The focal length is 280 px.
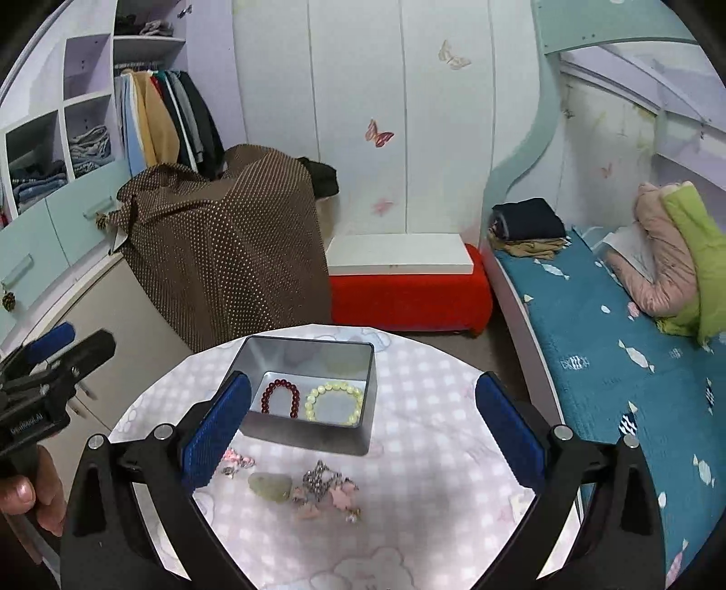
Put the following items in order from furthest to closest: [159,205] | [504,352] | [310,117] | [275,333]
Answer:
[504,352]
[310,117]
[159,205]
[275,333]

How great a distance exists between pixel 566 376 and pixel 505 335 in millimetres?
693

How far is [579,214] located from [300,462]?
1.60 meters

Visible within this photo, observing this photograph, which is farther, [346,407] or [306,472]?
[346,407]

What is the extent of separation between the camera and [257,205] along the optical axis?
66.2cm

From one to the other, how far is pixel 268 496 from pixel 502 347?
1222 millimetres

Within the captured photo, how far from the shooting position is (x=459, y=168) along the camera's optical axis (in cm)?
111.6

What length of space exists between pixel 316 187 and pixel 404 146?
1.436 ft

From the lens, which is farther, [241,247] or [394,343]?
[241,247]

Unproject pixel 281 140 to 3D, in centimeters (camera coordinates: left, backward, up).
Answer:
(37.1, -110.7, 71.3)

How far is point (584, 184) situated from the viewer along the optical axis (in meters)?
1.01

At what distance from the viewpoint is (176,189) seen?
2.573 ft

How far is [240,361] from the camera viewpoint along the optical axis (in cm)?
27.3

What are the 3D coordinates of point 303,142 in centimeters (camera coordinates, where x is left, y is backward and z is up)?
(26.8, -111.4, 69.3)

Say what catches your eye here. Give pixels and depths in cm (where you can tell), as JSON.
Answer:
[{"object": "dark red bead bracelet", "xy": [282, 397]}, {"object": "red bench", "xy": [409, 295], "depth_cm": 113.1}, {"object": "round table", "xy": [436, 454], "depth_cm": 23.3}, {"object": "pale yellow bead bracelet", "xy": [336, 403]}, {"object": "grey metal tin", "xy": [313, 438], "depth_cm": 22.6}, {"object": "teal mattress", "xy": [613, 354]}]

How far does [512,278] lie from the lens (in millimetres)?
929

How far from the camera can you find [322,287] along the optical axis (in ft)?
3.48

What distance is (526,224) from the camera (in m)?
0.97
